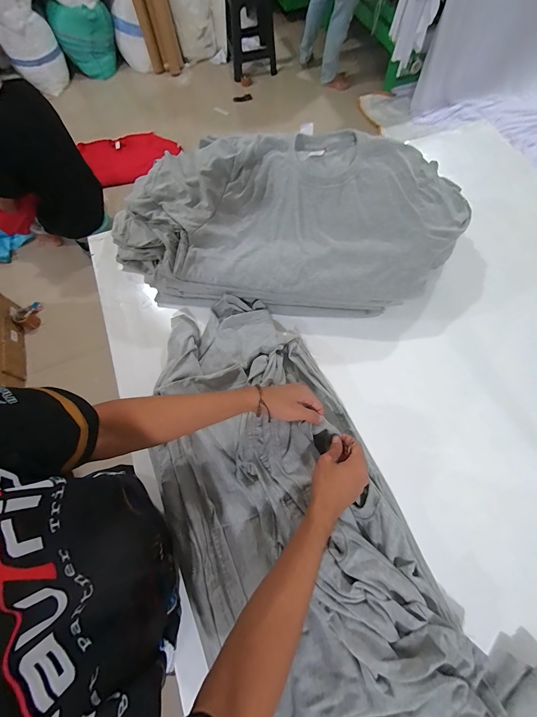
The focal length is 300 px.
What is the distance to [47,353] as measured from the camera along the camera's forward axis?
1601 mm

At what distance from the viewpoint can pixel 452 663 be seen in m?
0.425

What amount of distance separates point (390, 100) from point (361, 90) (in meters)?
0.225

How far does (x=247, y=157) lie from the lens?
0.604 meters

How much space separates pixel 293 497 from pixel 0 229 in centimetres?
220.0

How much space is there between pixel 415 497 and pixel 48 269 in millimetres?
2192

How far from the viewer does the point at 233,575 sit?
0.473 m

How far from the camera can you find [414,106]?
84.53 inches

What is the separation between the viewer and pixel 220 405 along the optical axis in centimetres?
46.1

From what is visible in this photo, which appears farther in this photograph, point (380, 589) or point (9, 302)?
point (9, 302)

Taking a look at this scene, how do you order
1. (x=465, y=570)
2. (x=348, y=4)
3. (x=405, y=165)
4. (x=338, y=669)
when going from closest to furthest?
1. (x=338, y=669)
2. (x=465, y=570)
3. (x=405, y=165)
4. (x=348, y=4)

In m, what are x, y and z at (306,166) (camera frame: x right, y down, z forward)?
(0.076, -0.387, 0.611)

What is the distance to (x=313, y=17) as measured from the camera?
6.299 ft

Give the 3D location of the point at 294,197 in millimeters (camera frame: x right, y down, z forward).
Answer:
(53, -329, 619)

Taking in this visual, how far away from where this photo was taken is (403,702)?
398mm

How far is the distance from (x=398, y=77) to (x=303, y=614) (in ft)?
8.904

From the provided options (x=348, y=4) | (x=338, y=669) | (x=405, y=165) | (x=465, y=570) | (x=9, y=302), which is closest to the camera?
(x=338, y=669)

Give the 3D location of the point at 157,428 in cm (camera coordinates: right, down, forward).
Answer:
(-16.5, 10.4, 43.8)

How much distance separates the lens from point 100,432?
0.402m

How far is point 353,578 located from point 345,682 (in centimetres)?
12.3

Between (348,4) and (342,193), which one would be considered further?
(348,4)

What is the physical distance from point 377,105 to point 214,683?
2.957 m
